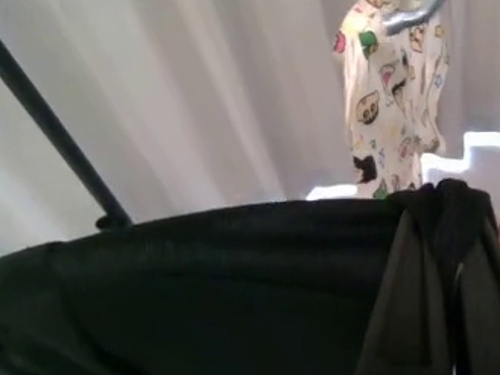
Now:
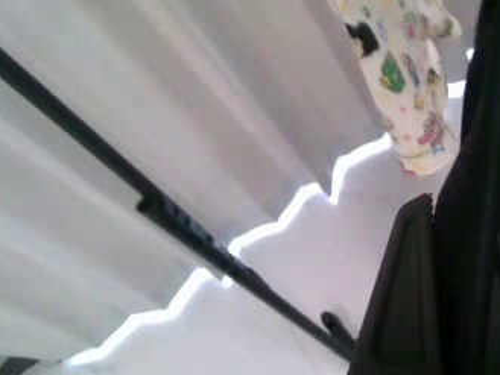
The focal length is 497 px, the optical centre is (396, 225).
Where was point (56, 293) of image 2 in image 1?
[0, 227]
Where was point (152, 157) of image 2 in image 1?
[141, 137]
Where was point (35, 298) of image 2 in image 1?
out of view
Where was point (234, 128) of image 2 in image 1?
[228, 136]
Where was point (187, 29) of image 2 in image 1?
[216, 40]
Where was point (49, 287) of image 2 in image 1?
out of view
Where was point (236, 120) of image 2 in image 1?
[232, 130]
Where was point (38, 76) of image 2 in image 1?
[60, 36]
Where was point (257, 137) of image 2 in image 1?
[247, 151]
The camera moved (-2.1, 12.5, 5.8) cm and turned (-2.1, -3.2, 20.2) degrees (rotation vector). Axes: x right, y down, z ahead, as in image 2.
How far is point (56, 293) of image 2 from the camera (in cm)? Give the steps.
Same point in image 1: (0, 227)
Lens distortion: too large to triangulate
Estimated depth ≈ 126.0 cm
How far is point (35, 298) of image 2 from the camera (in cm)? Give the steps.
Same point in image 1: out of view, so can't triangulate
Estimated depth ≈ 123.2 cm
